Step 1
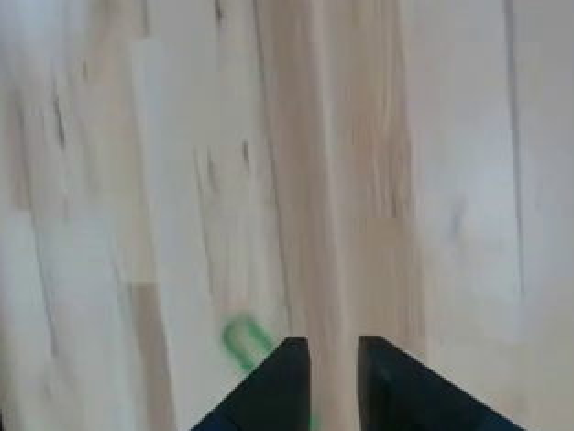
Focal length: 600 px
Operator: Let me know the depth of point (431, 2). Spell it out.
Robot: twenty-six centimetres
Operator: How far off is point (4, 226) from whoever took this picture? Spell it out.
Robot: forty-seven centimetres
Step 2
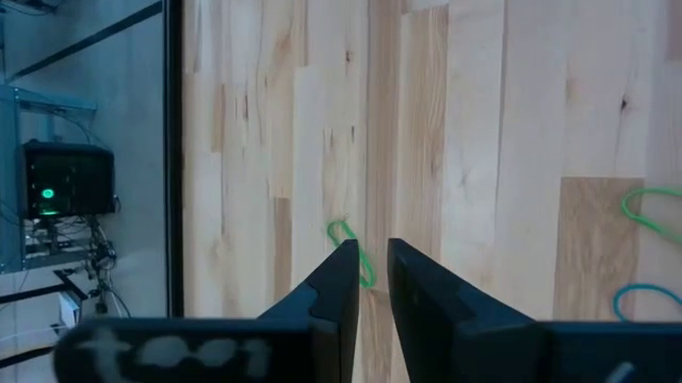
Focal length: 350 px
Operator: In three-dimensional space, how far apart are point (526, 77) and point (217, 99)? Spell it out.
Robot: thirty-eight centimetres
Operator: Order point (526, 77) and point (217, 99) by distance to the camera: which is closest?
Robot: point (526, 77)
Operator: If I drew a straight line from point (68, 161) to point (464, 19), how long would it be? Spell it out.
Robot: two hundred eighty-three centimetres
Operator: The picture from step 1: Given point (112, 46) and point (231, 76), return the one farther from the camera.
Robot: point (112, 46)
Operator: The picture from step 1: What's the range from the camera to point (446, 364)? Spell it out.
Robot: twenty-seven centimetres
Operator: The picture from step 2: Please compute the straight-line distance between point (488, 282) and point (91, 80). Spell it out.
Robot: three hundred twenty-seven centimetres
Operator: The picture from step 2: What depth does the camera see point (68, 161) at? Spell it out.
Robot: two hundred thirty-two centimetres
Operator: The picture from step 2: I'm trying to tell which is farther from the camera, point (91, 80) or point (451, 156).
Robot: point (91, 80)
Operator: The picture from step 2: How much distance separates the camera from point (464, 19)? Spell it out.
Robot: twenty-eight centimetres
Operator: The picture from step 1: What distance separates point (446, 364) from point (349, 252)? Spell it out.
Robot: seven centimetres
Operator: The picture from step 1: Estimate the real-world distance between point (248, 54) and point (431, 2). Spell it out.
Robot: ten centimetres
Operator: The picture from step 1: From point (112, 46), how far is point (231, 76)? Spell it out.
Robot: ten centimetres
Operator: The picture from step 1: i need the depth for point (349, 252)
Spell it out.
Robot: twenty-nine centimetres
